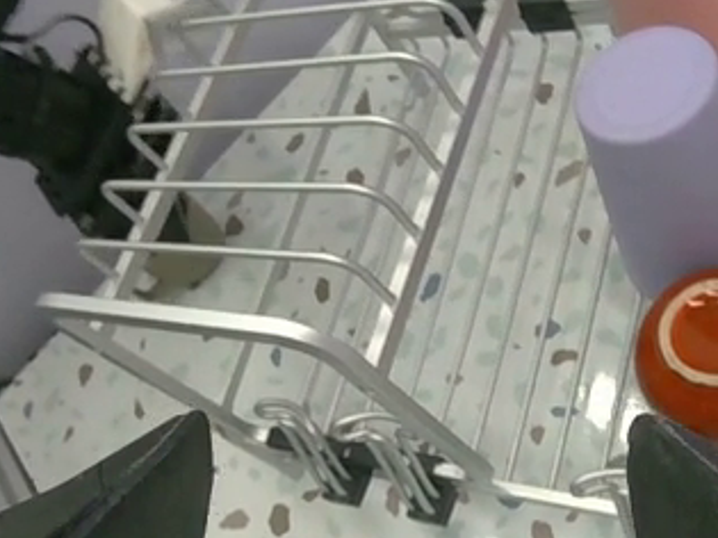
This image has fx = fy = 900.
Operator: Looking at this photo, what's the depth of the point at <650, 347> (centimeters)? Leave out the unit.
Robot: 38.5
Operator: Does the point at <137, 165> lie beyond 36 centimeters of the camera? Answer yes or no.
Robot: Yes
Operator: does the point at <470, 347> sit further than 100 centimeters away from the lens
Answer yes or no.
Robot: No
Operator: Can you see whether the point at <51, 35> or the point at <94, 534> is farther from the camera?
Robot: point at <51, 35>
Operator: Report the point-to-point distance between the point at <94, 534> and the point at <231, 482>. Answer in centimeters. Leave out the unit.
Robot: 50.8
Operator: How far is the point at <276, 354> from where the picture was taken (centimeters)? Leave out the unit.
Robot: 62.3
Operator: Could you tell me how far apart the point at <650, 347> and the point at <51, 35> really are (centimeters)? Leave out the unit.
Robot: 50.1
